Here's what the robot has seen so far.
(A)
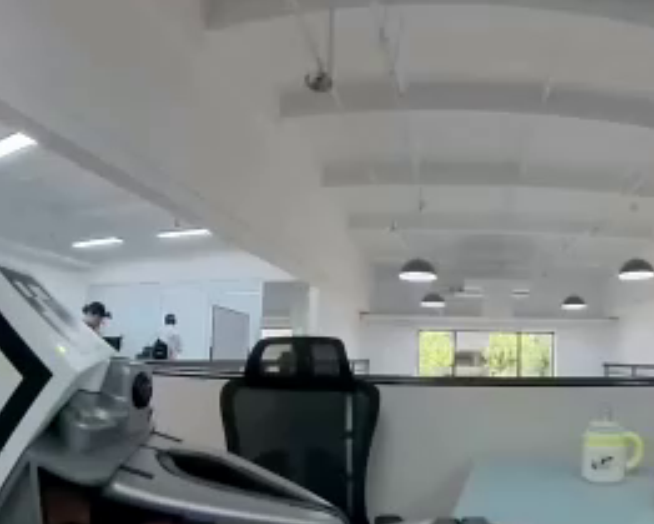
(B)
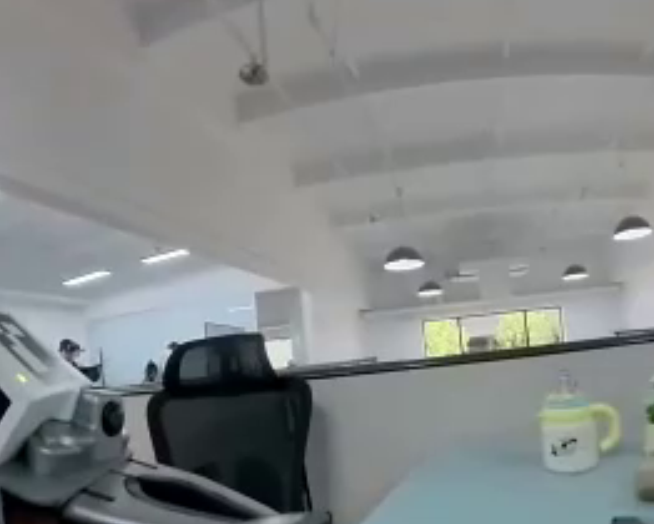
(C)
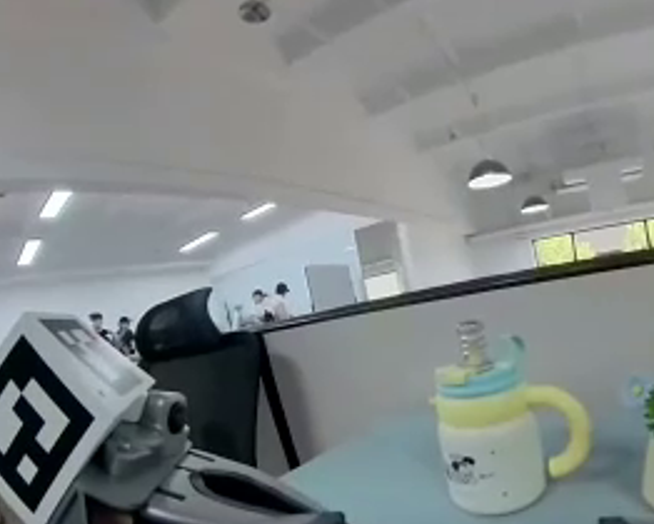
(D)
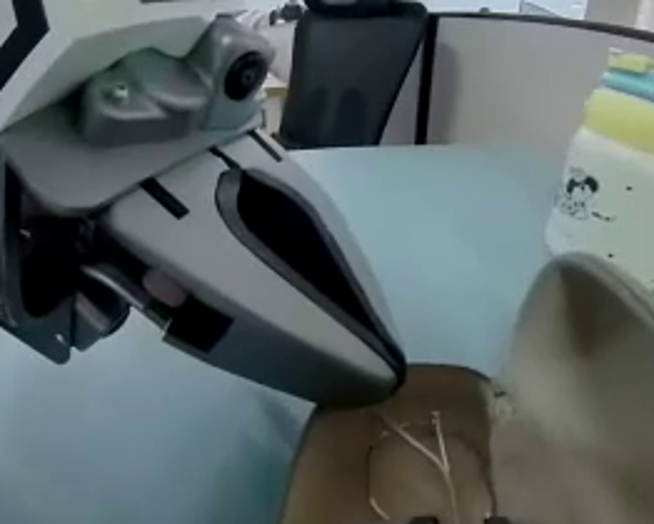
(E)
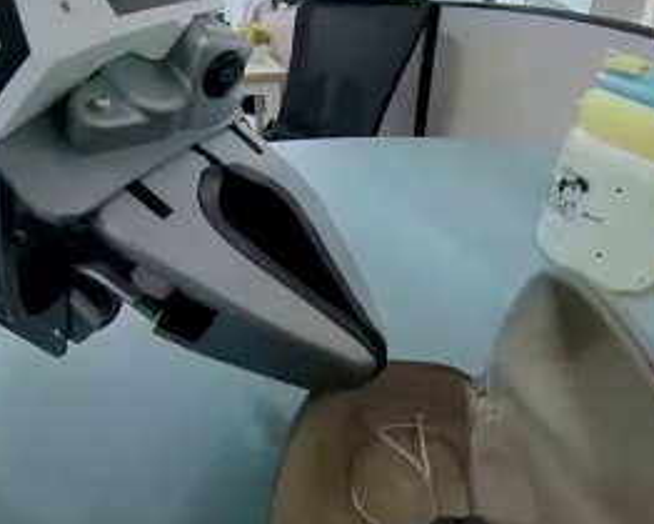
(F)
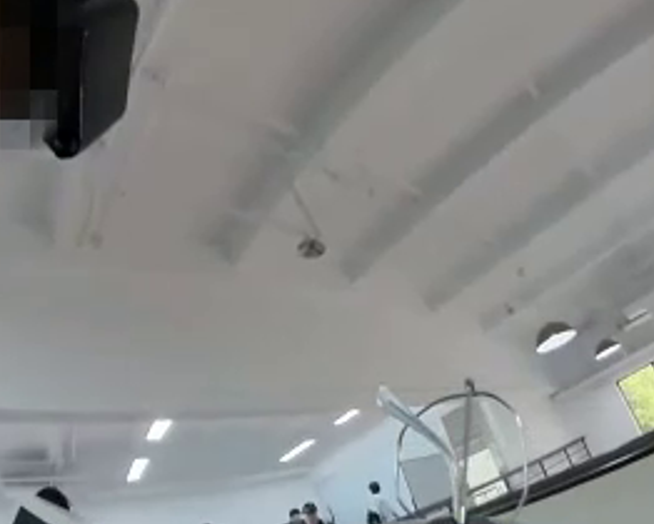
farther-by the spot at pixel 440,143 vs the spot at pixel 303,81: 64 cm
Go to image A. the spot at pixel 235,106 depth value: 361 cm
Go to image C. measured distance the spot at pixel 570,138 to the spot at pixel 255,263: 514 cm
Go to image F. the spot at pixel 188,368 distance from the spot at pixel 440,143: 271 cm
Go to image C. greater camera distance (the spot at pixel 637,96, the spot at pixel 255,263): The spot at pixel 255,263
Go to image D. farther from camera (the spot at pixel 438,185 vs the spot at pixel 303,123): The spot at pixel 303,123
